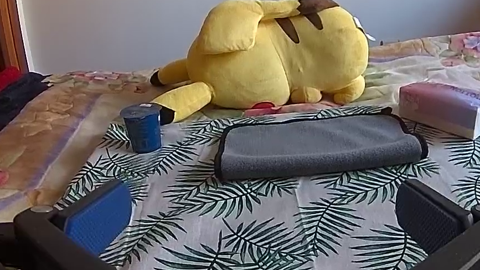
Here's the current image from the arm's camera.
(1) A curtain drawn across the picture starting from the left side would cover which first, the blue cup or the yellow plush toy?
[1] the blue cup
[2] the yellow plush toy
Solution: 1
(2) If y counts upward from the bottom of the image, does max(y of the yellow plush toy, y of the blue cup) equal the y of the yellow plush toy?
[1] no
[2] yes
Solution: 2
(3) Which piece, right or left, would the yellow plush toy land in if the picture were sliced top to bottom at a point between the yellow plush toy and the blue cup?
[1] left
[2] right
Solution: 2
